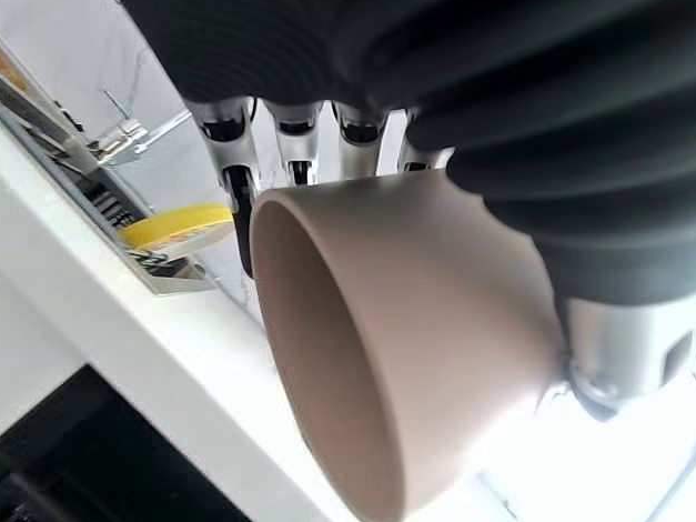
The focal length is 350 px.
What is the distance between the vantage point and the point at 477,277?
0.087 meters

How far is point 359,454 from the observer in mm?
124

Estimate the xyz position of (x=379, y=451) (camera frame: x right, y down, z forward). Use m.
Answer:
(0.011, 0.068, 0.121)

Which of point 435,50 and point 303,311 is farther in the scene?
point 303,311

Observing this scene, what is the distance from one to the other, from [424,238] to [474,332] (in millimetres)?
26

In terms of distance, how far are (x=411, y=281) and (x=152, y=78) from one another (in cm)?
92.1

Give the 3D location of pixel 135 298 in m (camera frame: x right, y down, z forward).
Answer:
(-0.159, 0.028, 0.263)

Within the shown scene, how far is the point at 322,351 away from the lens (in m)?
0.155

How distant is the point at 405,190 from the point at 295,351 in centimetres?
8.9

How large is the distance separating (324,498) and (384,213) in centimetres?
26.9

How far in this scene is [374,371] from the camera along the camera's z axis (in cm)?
7.4

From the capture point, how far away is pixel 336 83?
0.071 m

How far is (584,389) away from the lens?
80 mm

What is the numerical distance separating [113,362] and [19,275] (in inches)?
3.45

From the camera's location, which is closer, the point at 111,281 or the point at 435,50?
the point at 435,50

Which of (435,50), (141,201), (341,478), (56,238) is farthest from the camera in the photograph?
(141,201)

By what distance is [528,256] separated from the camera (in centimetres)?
9.3

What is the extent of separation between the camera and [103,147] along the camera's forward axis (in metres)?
0.623

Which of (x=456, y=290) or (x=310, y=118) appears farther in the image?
(x=310, y=118)

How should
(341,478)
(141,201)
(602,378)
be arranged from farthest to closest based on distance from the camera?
(141,201) → (341,478) → (602,378)

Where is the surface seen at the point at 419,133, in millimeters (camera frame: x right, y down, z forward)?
(13, -24, 67)

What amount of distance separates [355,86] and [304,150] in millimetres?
83

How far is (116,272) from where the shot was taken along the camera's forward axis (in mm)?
266
